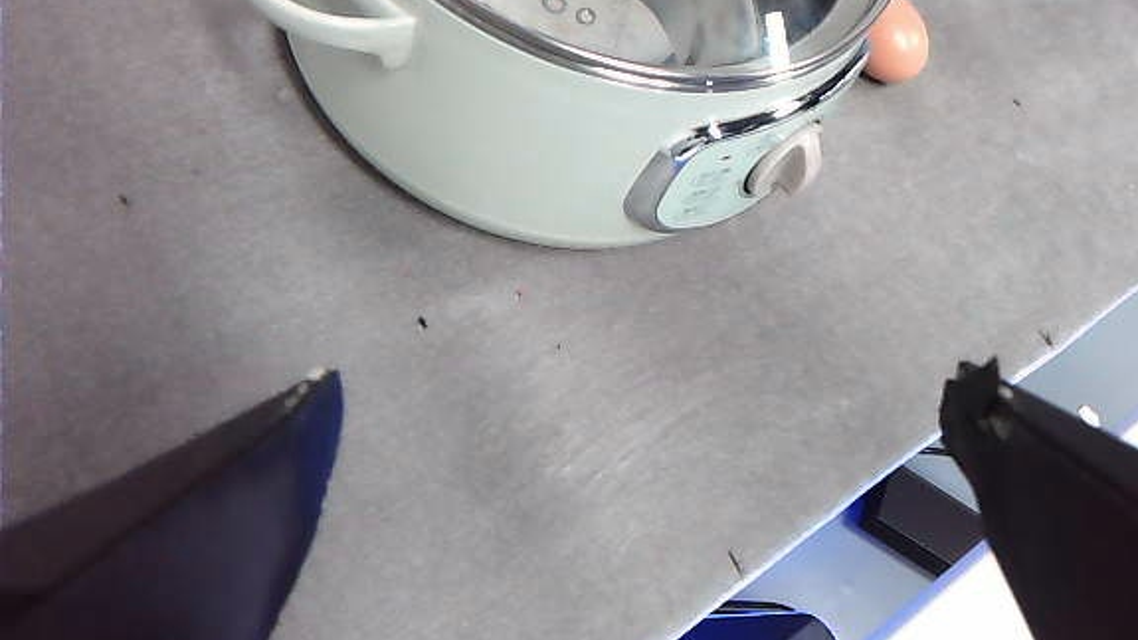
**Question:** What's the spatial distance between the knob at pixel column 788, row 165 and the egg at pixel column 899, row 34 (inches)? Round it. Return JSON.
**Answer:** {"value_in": 8}

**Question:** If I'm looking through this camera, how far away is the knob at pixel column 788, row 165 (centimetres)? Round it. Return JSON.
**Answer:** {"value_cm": 36}

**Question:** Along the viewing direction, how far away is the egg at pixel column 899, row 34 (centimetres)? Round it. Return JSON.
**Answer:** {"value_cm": 52}

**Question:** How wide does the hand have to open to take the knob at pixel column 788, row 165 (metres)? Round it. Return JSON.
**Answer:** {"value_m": 0.03}

